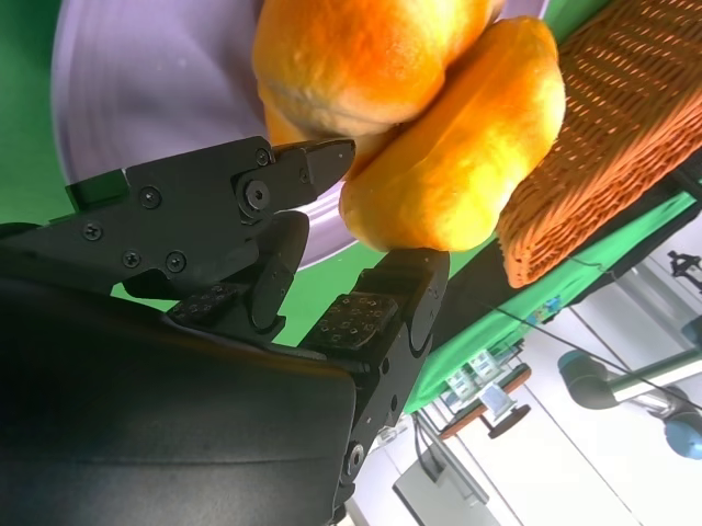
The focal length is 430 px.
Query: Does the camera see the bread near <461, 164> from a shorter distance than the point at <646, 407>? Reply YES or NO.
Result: YES
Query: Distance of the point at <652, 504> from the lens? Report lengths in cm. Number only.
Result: 160.2
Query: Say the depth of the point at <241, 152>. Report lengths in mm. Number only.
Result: 110
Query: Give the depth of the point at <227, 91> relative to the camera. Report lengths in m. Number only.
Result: 0.144
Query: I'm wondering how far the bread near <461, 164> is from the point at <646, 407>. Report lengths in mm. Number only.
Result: 1668
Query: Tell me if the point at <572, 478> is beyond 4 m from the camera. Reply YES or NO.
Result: NO
